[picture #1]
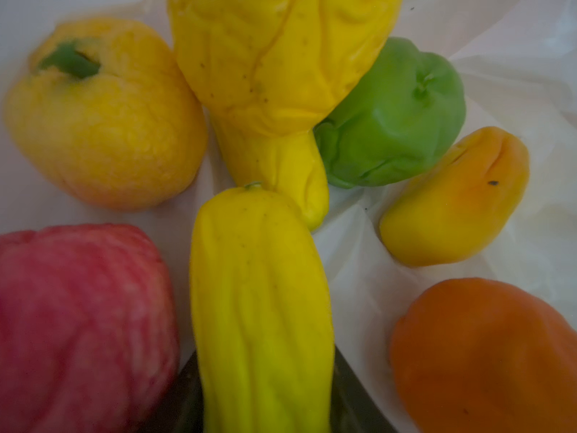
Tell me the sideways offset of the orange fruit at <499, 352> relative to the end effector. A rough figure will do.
Right by 0.08 meters

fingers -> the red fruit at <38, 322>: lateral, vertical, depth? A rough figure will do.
Left by 0.05 meters, up by 0.04 meters and back by 0.03 meters

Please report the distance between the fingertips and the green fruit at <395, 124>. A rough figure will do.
0.10 meters

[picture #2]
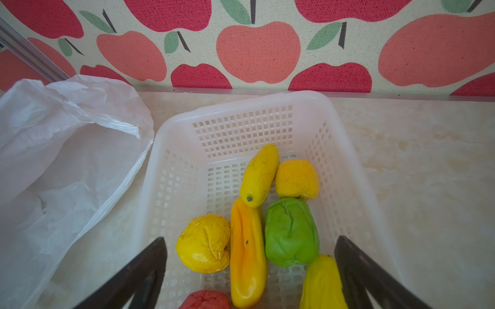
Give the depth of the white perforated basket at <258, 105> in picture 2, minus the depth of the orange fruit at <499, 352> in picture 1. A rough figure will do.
0.18 meters

